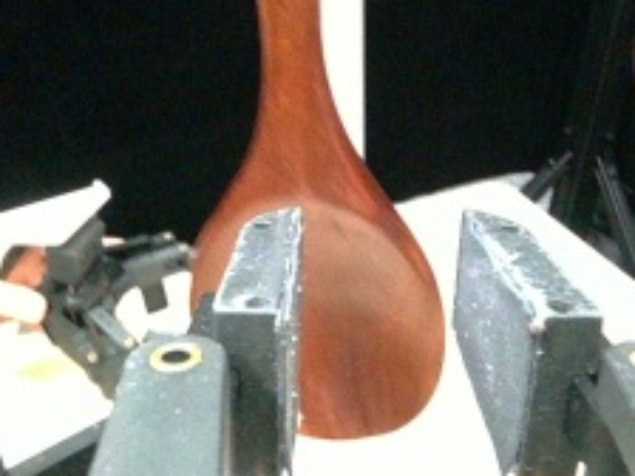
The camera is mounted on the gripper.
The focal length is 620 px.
Q: How far is point column 452, row 185 from where the picture was taken, in cm?
A: 144
Q: Which is the more faraway one, point column 463, row 77 or point column 415, row 457?
A: point column 463, row 77
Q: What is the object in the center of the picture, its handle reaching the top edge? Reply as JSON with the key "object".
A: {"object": "wooden spoon"}
Q: what is distance of the spoon bowl at column 358, row 298 to the camera
Measure in cm.
A: 16
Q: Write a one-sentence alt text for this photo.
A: A wooden spoon stands upright near the open jaws of a robot gripper, with a white table and dark background behind.
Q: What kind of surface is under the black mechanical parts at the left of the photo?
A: A white tabletop
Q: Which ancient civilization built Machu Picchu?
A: The Inca
Q: Find the real distance, not the image one, between the spoon bowl at column 358, row 298 and point column 415, row 457. Measure in cm.
A: 29
